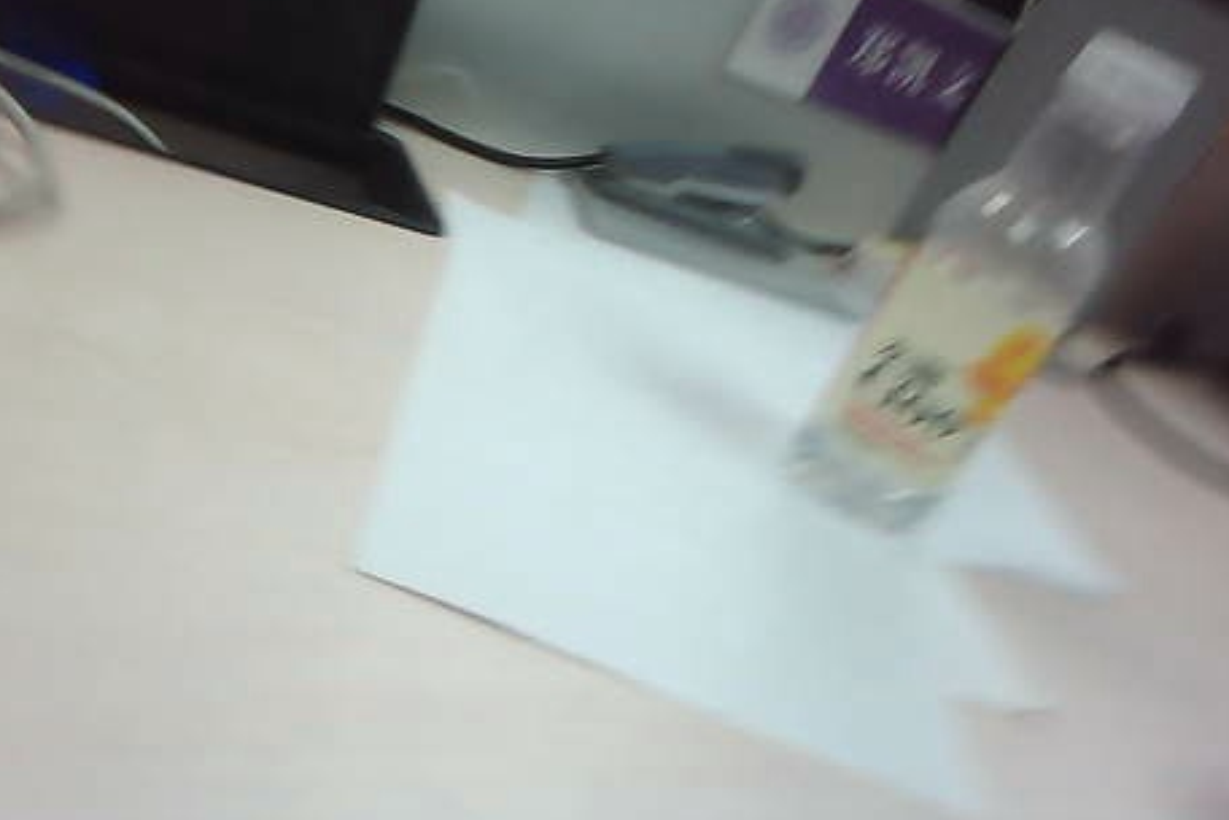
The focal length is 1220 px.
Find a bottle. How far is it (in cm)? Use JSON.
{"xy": [968, 322], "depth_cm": 46.3}
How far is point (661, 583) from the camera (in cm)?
41.7
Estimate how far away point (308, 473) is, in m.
0.390
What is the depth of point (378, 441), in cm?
42.1
